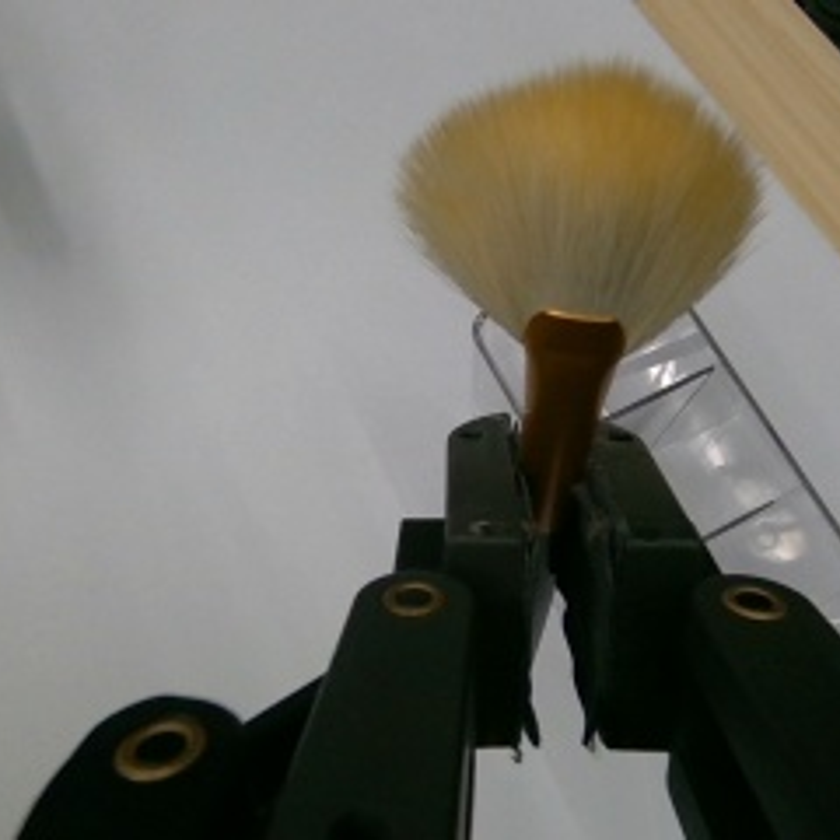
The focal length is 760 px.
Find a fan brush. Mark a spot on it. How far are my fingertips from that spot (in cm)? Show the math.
Where the fingertips would meet: at (521, 464), depth ≈ 11.2 cm
Fan brush: at (572, 246), depth ≈ 7.7 cm
Ahead = object depth − fingertip depth = 7.7 − 11.2 = -3.5 cm
Right of the fingertips ≈ 0.2 cm
Down from the fingertips ≈ -2.4 cm
Distance = √(ahead² + right² + down²) = √((-3.5)² + 0.2² + (-2.4)²) = 4.2 cm
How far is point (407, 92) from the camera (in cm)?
37.6
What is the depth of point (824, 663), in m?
0.060
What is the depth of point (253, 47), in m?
0.385
